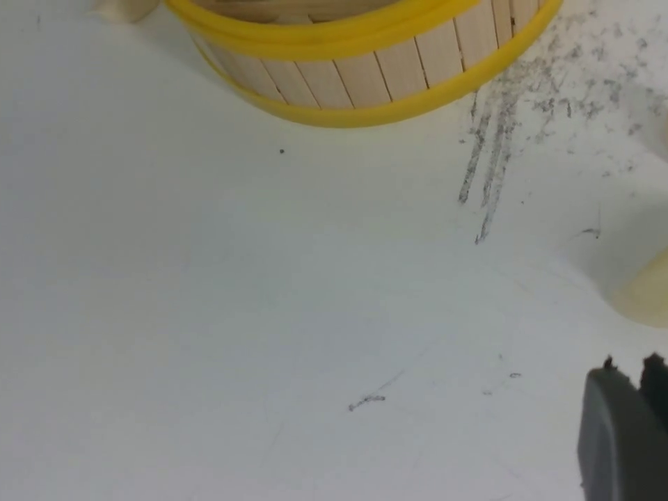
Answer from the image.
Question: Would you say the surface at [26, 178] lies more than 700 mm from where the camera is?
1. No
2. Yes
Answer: 1

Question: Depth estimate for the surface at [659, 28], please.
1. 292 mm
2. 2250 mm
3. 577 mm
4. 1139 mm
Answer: 1

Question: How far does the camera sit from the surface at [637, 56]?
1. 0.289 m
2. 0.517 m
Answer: 1

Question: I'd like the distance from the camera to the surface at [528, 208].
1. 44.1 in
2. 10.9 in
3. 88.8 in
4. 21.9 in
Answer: 2

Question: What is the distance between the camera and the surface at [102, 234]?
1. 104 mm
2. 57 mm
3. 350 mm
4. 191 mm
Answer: 3

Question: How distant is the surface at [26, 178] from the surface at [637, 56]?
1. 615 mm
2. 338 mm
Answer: 2

